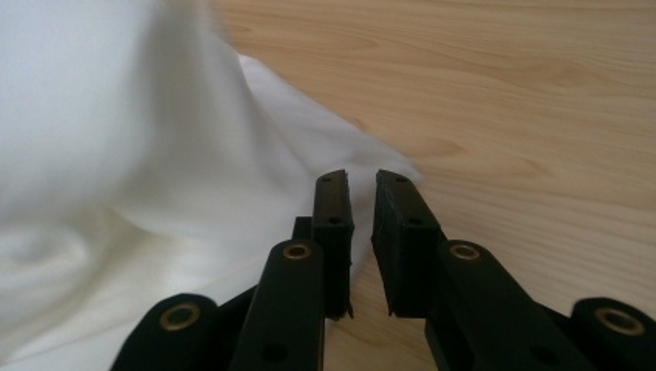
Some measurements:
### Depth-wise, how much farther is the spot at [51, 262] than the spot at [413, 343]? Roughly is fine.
3 centimetres

